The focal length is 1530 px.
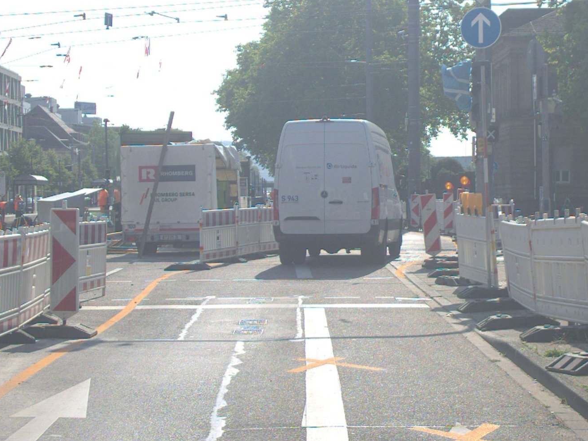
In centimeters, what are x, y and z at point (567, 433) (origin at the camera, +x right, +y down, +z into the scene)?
(168, 130, 938)

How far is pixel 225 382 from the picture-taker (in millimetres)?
11523

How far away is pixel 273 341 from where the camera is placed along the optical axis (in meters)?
14.7

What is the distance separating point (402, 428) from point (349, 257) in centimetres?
2014

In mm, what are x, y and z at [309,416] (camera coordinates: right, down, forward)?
(98, 1255, 9888)

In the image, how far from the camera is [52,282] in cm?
1635

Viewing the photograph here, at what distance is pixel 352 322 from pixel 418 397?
5.95 m

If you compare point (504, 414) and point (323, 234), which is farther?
point (323, 234)

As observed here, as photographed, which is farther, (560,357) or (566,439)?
(560,357)

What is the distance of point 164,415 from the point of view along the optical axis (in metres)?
9.91

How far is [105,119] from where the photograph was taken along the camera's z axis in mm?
15461

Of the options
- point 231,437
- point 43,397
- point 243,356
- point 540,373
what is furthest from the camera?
point 243,356

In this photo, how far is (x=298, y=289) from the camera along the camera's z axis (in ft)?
70.1

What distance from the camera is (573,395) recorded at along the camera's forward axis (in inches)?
418

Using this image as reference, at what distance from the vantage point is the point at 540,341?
43.7ft

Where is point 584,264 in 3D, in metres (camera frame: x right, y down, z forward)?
(2.73, 0.41, 14.33)

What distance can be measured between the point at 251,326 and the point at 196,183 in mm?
17454

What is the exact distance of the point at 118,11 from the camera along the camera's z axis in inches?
1407

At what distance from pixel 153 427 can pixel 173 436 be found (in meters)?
0.30

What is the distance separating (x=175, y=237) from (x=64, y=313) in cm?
1659

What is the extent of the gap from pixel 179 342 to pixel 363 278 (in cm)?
937

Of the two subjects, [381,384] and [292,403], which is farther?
[381,384]

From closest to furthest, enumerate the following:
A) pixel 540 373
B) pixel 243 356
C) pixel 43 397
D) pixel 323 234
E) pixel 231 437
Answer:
pixel 231 437
pixel 43 397
pixel 540 373
pixel 243 356
pixel 323 234
